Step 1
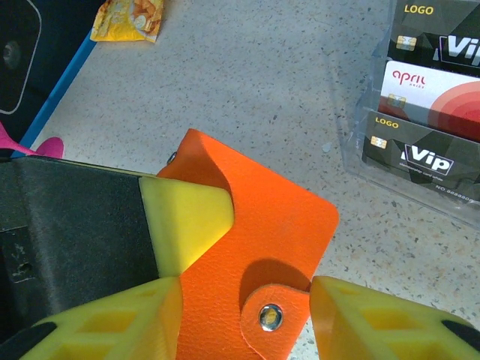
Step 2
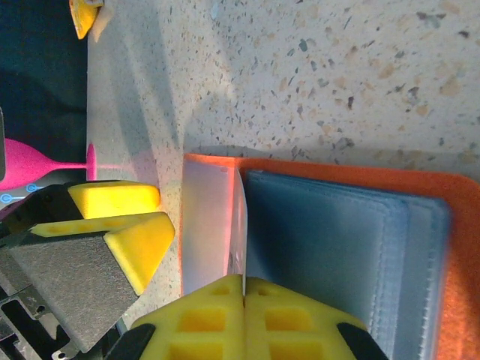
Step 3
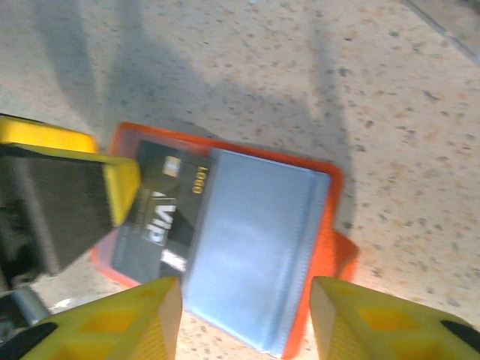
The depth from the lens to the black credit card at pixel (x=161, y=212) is 173 mm.
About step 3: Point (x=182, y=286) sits 166 mm from the camera.
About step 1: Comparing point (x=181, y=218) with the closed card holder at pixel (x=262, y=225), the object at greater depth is the closed card holder at pixel (x=262, y=225).
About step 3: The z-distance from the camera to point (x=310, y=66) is 151 mm.
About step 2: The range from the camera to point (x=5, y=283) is 119 mm.
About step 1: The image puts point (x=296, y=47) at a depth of 312 mm.
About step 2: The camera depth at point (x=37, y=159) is 434 mm.
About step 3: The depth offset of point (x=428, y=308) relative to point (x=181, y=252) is -98 mm.
